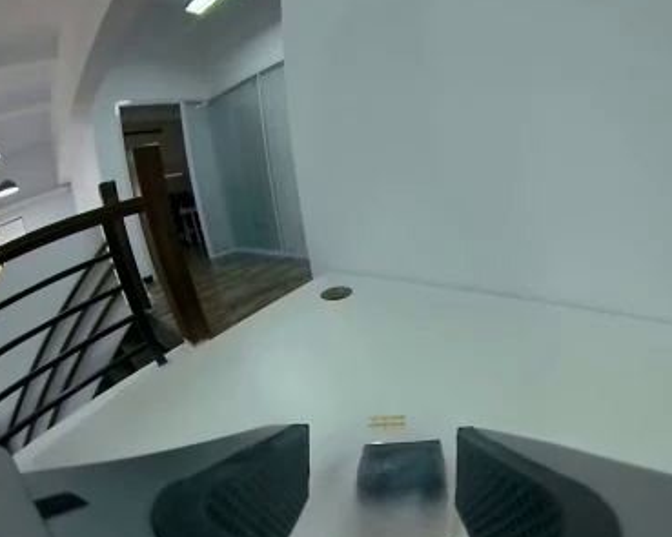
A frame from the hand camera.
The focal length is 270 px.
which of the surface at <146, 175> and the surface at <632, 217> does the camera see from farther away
surface at <146, 175>

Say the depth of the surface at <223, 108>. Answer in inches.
161.4

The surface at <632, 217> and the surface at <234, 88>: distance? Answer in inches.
190.2

